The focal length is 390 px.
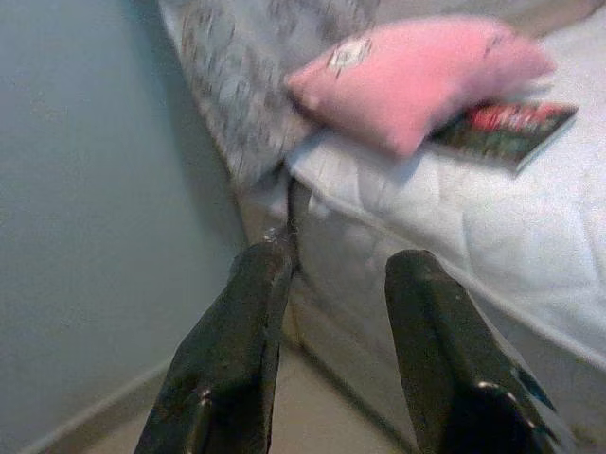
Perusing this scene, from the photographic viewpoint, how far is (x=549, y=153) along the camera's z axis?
487 millimetres

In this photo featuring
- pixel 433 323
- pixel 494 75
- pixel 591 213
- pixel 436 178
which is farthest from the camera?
pixel 494 75

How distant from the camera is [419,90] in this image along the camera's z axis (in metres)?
0.54

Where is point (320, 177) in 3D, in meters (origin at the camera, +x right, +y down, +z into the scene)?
(0.017, -0.078, 0.588)

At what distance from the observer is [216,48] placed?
593 mm

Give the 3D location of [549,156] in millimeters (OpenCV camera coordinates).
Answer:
(300, -90, 481)

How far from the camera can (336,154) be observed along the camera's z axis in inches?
23.74

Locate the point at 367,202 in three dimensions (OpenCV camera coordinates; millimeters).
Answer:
(81, -35, 534)

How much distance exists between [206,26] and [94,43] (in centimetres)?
18.3

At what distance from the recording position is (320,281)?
2.356ft

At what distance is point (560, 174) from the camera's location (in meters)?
0.45

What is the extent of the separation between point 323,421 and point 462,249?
0.56 metres

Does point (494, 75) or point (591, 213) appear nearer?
point (591, 213)

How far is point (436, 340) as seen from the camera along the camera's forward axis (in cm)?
6.6

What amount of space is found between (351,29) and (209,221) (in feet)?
1.60

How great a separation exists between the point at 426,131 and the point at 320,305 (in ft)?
1.29

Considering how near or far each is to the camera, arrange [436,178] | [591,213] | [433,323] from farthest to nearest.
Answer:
[436,178], [591,213], [433,323]

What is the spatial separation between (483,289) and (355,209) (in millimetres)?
198

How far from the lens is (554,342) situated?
0.38 m

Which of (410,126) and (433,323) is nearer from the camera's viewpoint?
(433,323)

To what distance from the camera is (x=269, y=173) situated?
2.197 feet

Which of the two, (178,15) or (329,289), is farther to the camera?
(329,289)

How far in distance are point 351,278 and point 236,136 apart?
0.942 ft
